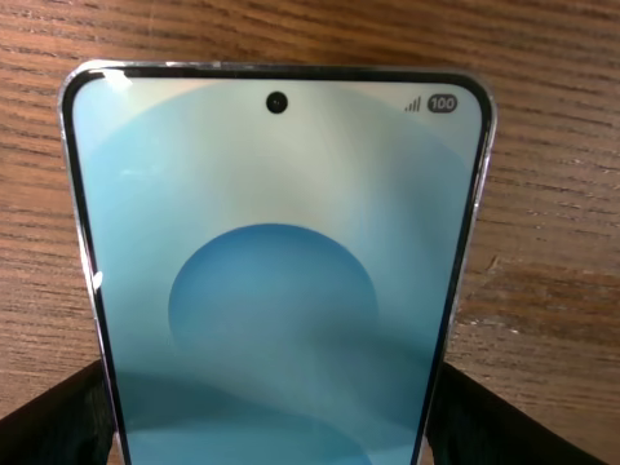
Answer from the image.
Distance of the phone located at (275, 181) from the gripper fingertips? Something like 0.050 m.
